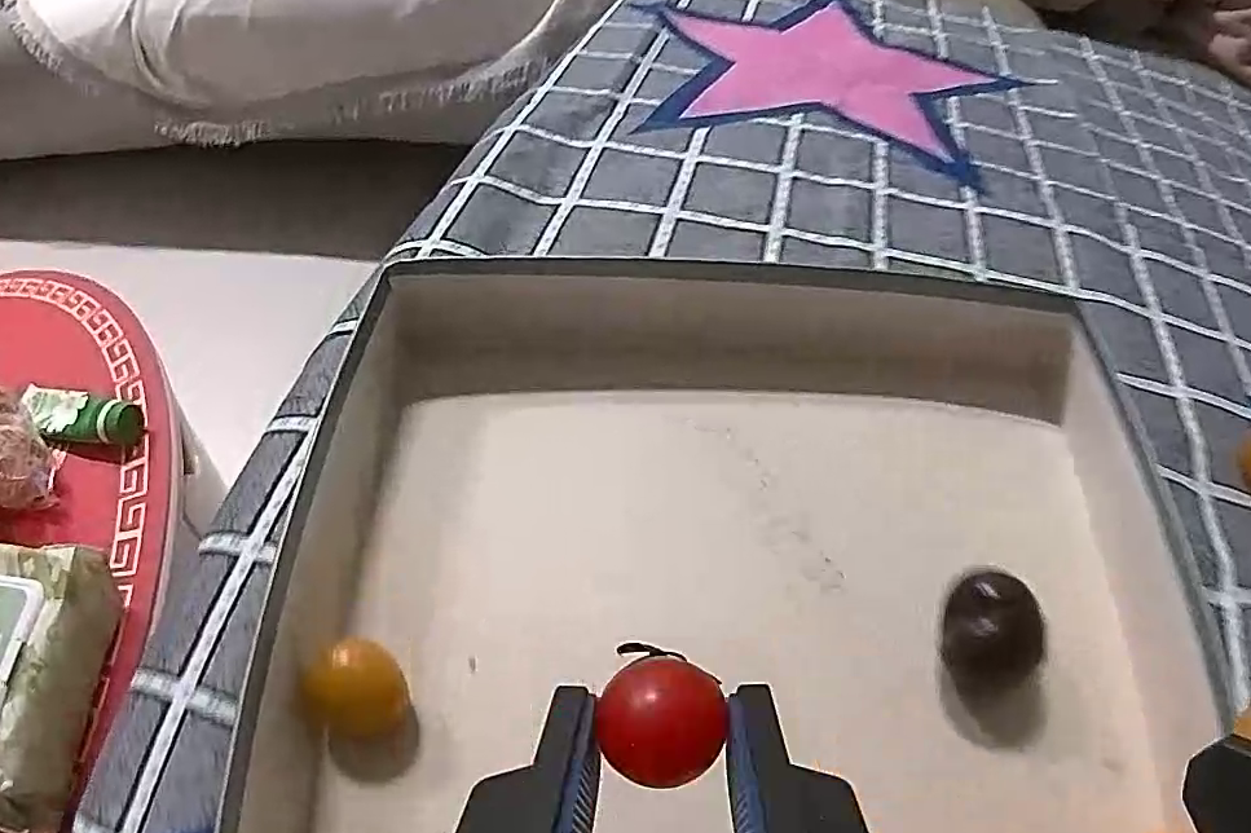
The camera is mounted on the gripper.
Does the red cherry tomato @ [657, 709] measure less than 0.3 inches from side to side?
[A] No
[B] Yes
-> [A] No
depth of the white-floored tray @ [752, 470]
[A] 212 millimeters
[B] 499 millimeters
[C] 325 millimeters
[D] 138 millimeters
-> [A] 212 millimeters
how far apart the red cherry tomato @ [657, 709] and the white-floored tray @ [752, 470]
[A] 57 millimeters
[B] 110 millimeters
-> [B] 110 millimeters
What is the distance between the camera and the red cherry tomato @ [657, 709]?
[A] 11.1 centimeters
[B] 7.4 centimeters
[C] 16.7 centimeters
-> [A] 11.1 centimeters
